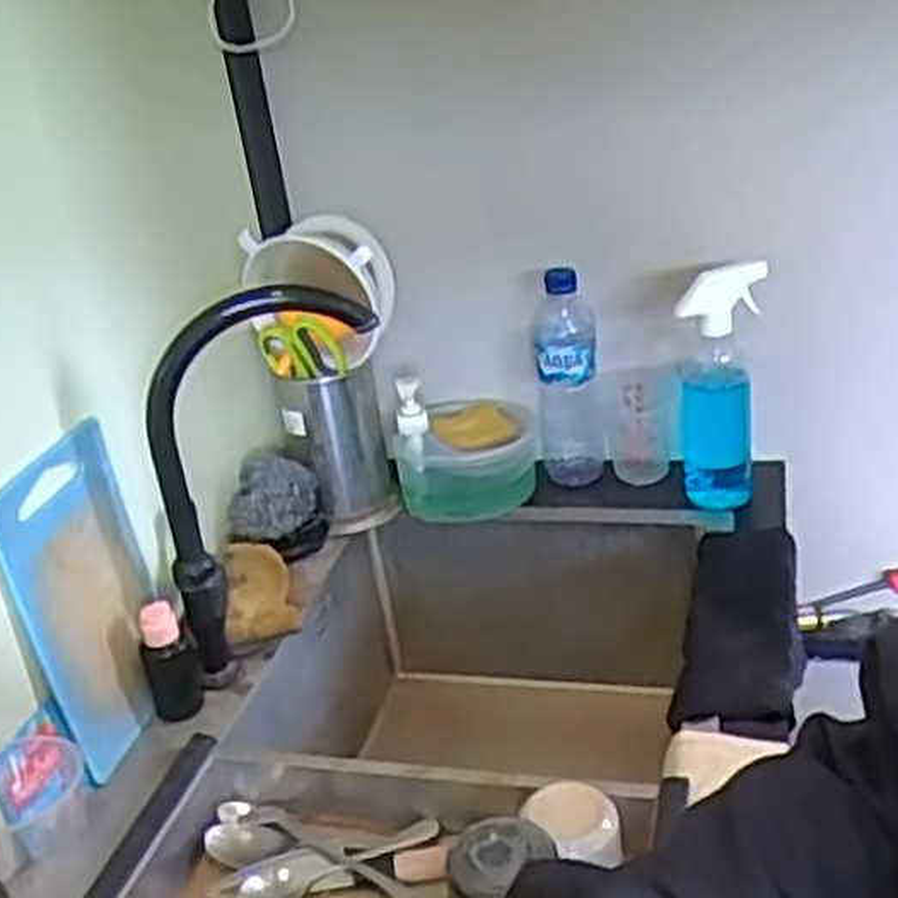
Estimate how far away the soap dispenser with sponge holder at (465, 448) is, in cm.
122.3
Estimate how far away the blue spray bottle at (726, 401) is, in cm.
114.9
